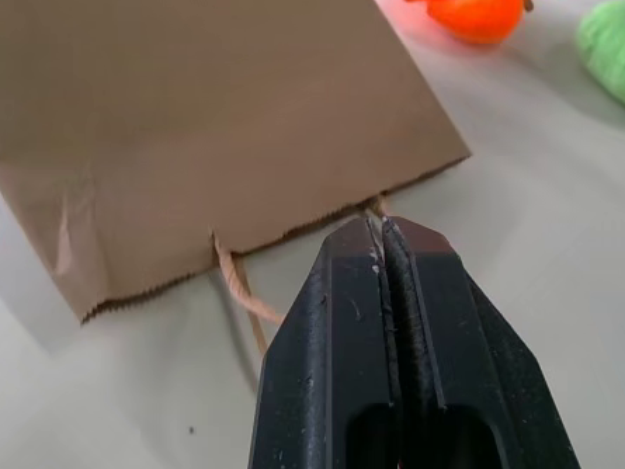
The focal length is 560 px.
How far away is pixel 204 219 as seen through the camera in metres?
0.22

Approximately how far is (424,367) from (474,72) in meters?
0.32

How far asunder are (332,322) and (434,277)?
1.6 centimetres

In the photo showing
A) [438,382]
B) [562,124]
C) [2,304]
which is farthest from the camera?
[562,124]

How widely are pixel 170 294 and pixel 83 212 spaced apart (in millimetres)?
47

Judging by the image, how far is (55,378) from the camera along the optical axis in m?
0.20

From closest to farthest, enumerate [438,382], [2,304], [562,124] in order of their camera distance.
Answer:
[438,382] < [2,304] < [562,124]

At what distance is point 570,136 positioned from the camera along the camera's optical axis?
0.32 metres

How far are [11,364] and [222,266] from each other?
0.08m

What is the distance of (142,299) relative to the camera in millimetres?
227

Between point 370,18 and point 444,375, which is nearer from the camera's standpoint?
point 444,375

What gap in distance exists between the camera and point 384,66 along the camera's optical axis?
28.2 cm

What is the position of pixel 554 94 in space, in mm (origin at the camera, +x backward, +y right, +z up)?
(-342, 151, 88)

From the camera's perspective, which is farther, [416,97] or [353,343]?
[416,97]

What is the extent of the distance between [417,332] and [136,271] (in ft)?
0.54

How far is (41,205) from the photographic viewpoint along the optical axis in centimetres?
21.0

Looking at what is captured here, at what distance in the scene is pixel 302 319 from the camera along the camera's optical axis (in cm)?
6.9

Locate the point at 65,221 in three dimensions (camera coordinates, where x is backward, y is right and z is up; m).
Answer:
(-0.210, -0.093, 0.005)

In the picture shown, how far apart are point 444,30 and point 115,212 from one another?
0.26m

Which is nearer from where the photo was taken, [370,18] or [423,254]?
[423,254]

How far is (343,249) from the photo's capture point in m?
0.08

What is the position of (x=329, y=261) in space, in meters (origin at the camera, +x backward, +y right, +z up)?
(-0.075, 0.002, -0.004)

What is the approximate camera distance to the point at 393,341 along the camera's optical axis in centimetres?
6.7
